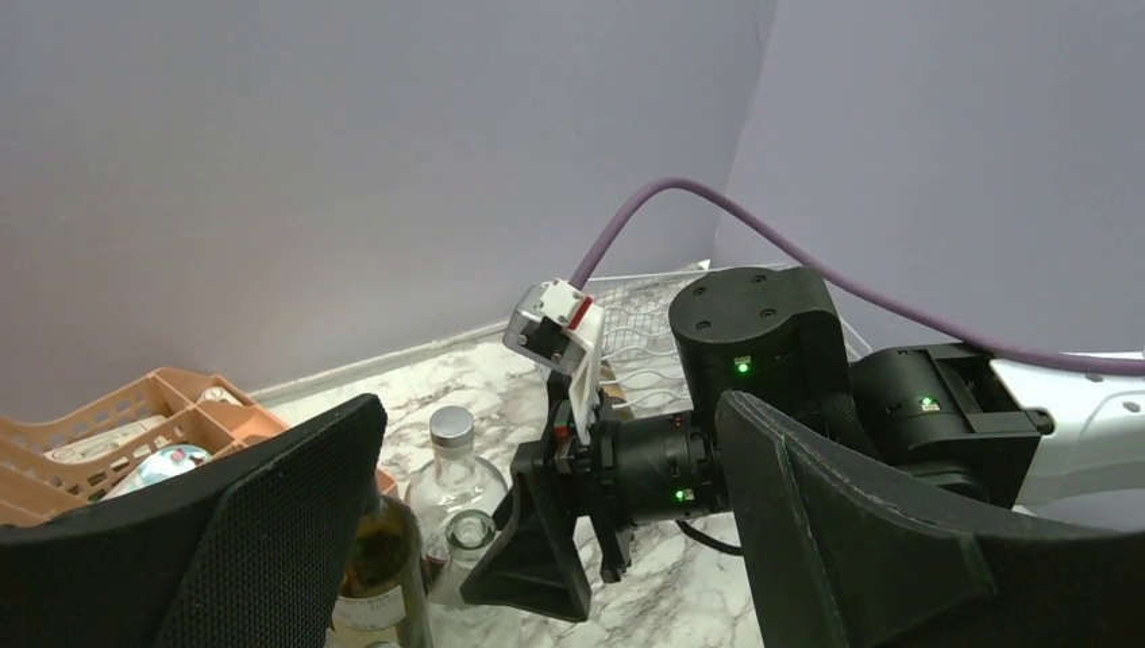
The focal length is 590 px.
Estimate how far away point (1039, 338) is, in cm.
70.2
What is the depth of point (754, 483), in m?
0.12
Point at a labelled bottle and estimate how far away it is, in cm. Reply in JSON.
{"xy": [459, 482], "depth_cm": 47.6}
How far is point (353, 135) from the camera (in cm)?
64.9
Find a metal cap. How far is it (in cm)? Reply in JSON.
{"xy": [451, 421], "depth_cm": 44.3}
